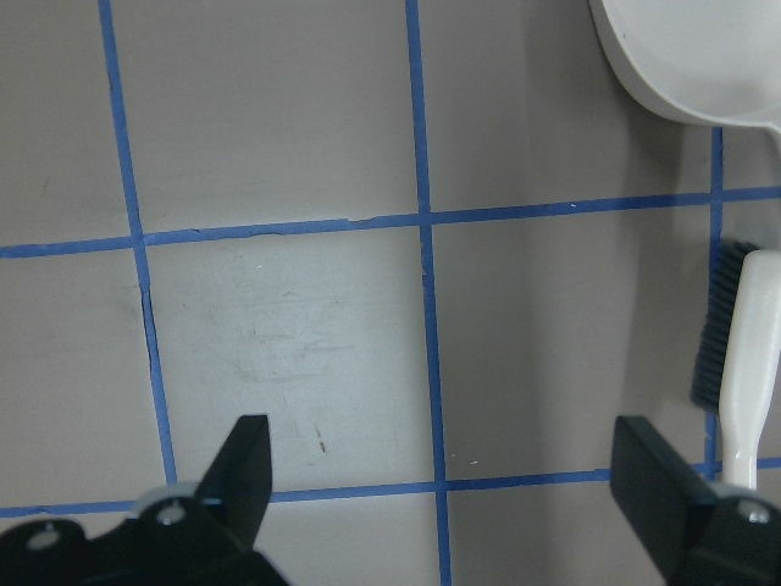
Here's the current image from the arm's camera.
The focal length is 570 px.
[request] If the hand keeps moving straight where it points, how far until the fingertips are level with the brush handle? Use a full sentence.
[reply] The fingertips would draw even with the brush handle after a forward move of 26.8 centimetres.
